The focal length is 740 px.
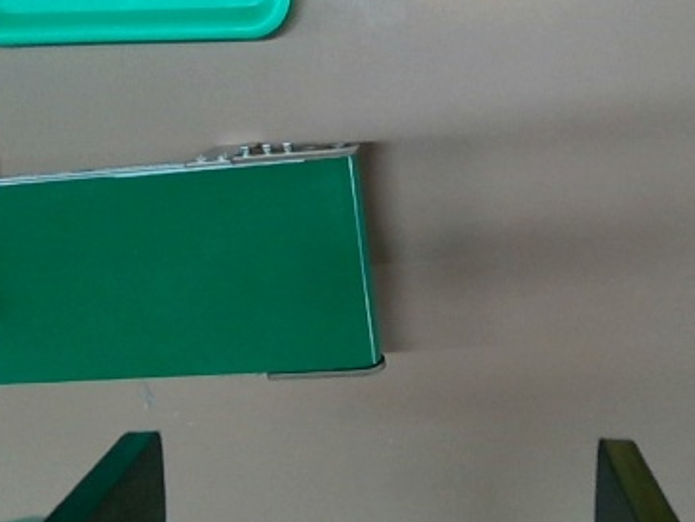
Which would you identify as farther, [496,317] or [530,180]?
[496,317]

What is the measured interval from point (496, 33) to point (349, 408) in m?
0.318

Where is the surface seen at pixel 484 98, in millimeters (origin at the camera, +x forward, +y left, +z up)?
(509, -97, 115)

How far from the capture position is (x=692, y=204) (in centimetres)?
50.5

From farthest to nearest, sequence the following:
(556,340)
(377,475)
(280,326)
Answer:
(377,475), (556,340), (280,326)

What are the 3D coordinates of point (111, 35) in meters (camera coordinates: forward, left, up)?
(0.525, 0.165, 0.159)

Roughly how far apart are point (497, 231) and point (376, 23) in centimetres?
17.5

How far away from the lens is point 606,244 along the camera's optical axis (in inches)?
20.76

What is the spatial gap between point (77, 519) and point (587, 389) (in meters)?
0.503

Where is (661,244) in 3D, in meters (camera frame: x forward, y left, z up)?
(0.519, -0.230, 0.011)

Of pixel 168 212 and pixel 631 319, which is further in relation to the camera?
pixel 631 319

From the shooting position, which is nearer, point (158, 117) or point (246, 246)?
point (246, 246)

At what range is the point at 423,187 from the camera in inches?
21.24

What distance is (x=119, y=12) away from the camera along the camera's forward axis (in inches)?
21.06

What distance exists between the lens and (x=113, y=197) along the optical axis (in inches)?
20.11

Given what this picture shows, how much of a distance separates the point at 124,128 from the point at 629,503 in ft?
1.692

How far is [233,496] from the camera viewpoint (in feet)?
2.184

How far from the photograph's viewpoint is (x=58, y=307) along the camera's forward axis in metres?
0.547

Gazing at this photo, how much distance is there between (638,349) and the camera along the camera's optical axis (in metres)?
0.550

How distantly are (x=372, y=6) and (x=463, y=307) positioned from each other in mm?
234

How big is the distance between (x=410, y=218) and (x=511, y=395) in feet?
0.538

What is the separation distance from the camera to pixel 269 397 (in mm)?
625

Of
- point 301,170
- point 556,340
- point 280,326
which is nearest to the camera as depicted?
point 301,170
